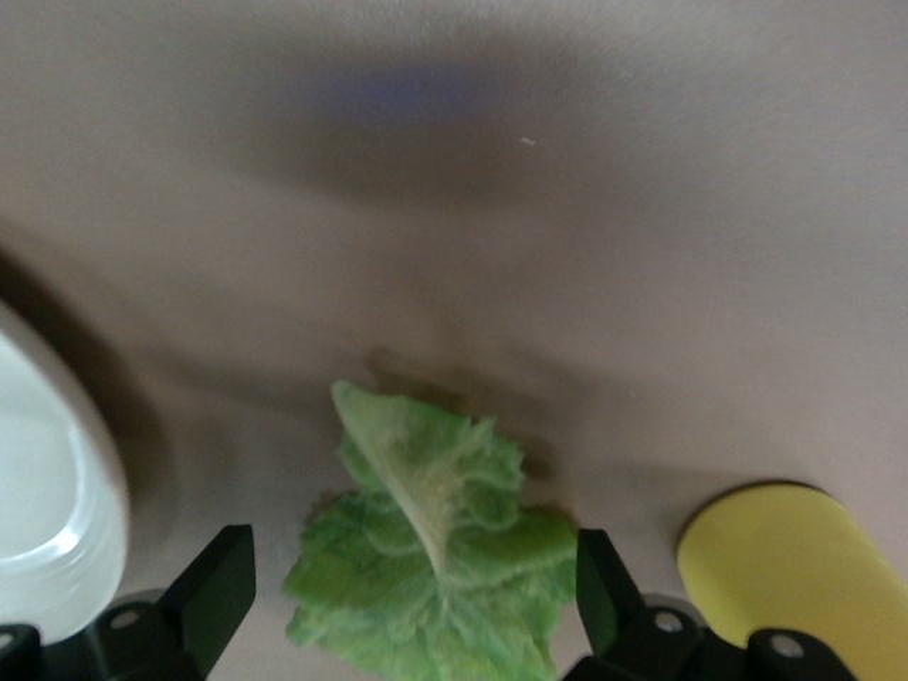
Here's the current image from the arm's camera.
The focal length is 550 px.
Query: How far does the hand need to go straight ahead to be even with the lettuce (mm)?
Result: 31 mm
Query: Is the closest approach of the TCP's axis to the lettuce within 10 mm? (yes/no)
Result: no
